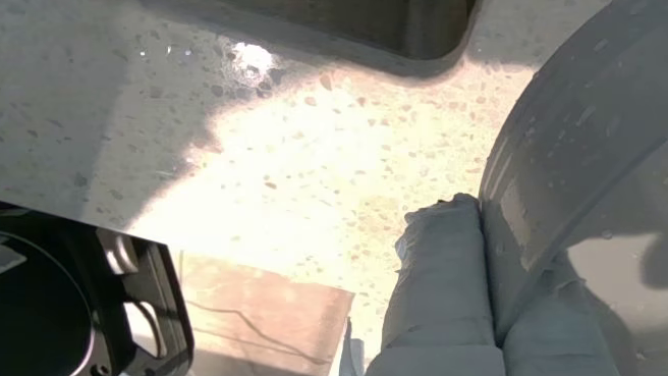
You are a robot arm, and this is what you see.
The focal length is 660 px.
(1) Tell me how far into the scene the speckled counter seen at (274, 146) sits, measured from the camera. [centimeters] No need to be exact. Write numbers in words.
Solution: twenty-four centimetres
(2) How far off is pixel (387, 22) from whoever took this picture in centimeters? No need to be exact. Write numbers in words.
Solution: twenty-three centimetres
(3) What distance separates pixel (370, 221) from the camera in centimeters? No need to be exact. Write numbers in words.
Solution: twenty-five centimetres
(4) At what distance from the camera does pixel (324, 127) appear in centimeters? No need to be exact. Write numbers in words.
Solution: twenty-three centimetres
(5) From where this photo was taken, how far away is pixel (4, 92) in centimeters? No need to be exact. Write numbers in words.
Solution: twenty-five centimetres
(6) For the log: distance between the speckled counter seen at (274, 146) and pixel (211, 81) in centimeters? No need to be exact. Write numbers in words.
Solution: three centimetres
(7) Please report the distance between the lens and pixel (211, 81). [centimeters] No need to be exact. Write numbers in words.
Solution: twenty-three centimetres
